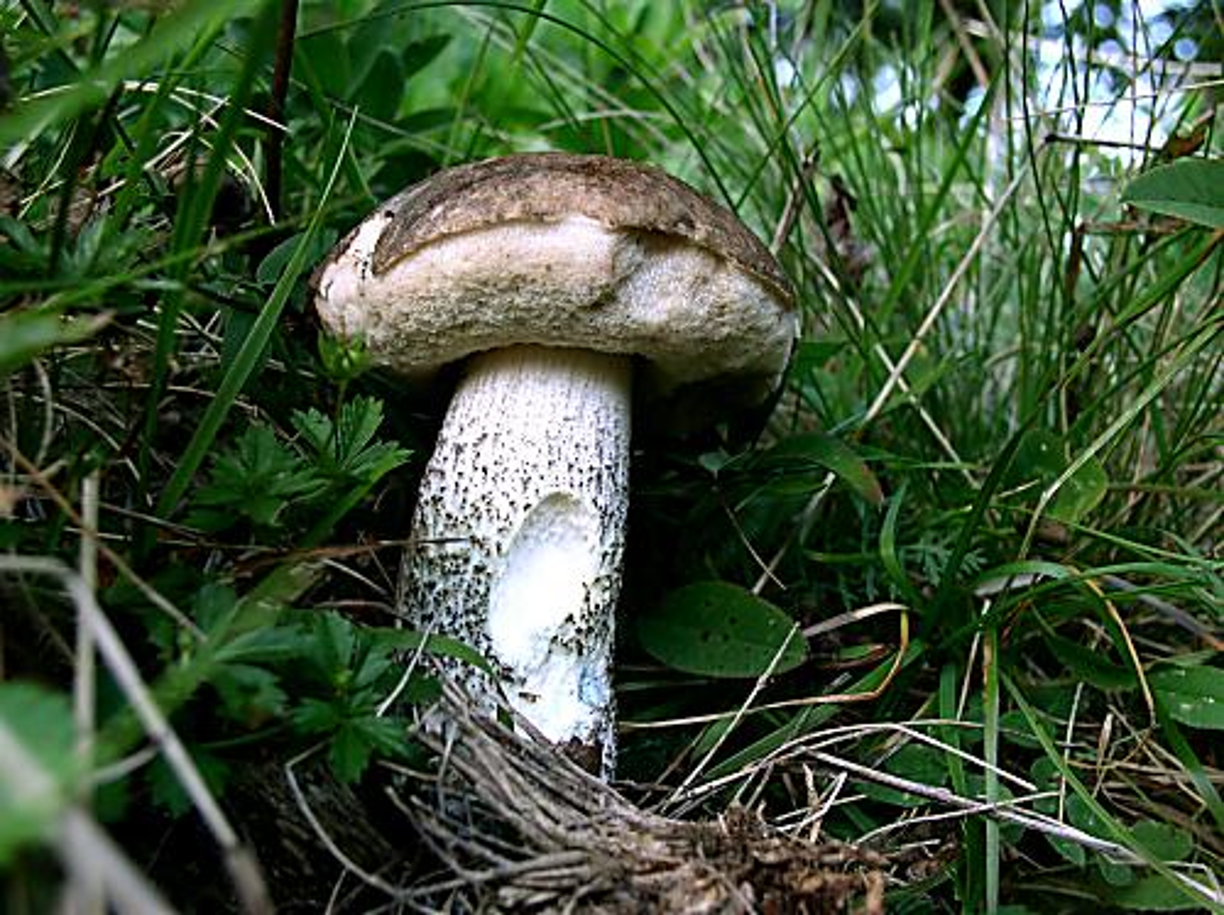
[INFO] real length of the brown mushroom cap @ (566, 275) (millimeters): 88
[INFO] width (the mushroom @ (552, 395)) (millimeters): 88
[INFO] approx. length of the green leaf @ (720, 632) (millimeters): 36
[INFO] true width of the white mushroom stem @ (529, 532) (millimeters): 43
[INFO] the green leaf @ (720, 632) grasp width (millimeters): 20
[INFO] depth at the white mushroom stem @ (529, 532) (millimeters): 342
